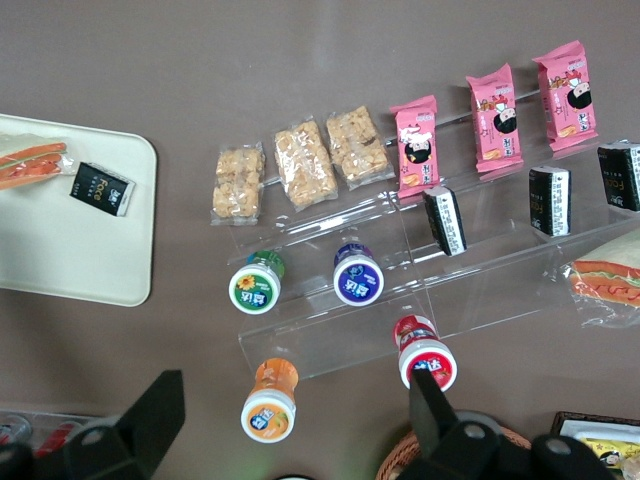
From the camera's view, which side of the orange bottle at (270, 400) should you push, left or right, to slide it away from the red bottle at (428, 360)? Right
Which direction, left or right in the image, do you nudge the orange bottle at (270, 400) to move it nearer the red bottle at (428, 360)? Right
